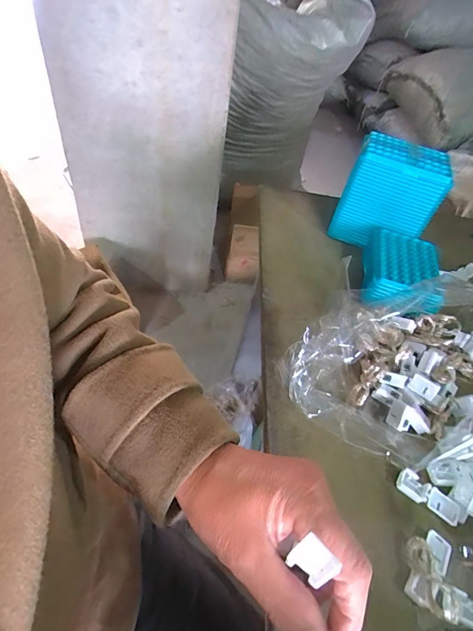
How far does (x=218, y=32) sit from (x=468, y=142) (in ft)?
4.68

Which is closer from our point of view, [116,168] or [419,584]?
[419,584]

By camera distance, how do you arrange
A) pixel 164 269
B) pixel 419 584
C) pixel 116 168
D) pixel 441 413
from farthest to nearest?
pixel 164 269
pixel 116 168
pixel 441 413
pixel 419 584

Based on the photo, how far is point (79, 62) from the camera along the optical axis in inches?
30.42

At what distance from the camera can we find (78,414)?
246mm

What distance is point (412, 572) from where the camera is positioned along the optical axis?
0.28 meters

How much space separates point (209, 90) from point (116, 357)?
767mm

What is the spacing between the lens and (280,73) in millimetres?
989

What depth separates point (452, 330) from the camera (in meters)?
0.44

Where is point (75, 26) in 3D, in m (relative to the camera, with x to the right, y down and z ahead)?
(-0.330, -0.593, 0.721)

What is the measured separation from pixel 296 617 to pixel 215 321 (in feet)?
3.77

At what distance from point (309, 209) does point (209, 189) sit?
1.708 feet

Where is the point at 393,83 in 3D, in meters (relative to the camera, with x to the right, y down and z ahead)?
(0.818, -1.208, 1.836)

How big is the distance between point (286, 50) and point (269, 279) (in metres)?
0.76

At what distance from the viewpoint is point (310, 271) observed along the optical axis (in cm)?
50.6

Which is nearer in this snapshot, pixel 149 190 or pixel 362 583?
pixel 362 583

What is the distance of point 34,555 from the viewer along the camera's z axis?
161 mm

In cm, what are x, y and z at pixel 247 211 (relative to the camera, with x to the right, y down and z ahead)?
(4.3, -41.4, 140.3)

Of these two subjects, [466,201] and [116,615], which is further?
[466,201]

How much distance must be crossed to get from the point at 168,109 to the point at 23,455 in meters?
0.89

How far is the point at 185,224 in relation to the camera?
113.3cm

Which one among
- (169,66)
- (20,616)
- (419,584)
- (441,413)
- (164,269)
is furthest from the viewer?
(164,269)

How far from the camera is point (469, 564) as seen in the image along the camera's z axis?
0.956 ft
